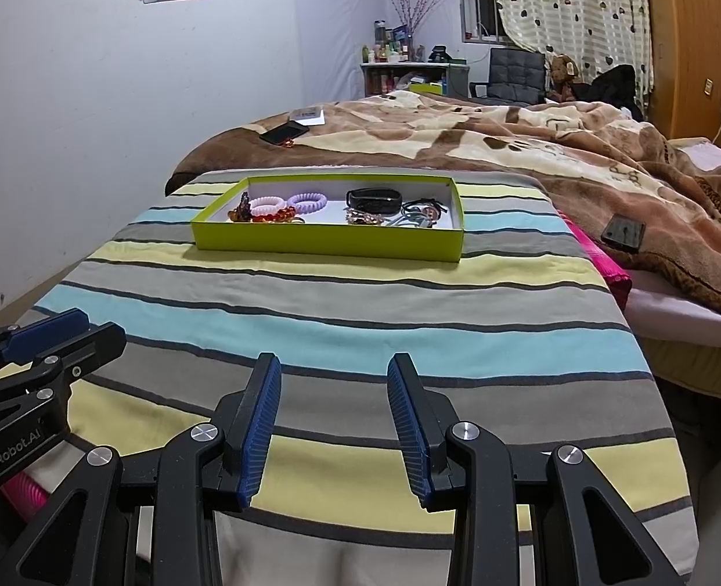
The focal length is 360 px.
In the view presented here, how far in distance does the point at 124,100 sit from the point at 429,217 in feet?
5.087

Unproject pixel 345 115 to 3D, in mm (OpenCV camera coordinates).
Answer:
(-46, -624, 1149)

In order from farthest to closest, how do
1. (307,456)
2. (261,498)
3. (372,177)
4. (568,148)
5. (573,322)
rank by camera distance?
1. (568,148)
2. (372,177)
3. (573,322)
4. (307,456)
5. (261,498)

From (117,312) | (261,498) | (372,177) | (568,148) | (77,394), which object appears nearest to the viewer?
(261,498)

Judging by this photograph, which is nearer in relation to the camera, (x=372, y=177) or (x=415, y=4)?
(x=372, y=177)

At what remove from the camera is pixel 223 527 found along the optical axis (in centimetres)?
13.5

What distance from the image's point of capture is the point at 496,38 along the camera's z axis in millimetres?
2078

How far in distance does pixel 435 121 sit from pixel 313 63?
1.422 m

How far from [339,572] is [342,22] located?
2810mm

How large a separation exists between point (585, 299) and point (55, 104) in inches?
67.89

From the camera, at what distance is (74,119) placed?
992mm

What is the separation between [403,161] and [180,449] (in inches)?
30.92

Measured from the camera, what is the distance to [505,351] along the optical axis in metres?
0.228

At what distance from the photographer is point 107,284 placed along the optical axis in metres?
0.309

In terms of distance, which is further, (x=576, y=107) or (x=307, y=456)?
(x=576, y=107)

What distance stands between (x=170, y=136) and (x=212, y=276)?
1.533m

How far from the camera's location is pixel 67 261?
1.190 metres

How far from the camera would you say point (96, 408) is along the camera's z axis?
0.601 ft

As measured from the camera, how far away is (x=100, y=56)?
95.6 cm

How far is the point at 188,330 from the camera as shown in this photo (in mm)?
253

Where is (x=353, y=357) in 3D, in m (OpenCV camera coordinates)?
(-0.004, 0.042, 0.231)

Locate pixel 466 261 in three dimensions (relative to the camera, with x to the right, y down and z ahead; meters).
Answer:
(0.097, -0.028, 0.316)

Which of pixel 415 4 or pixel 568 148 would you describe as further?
pixel 415 4
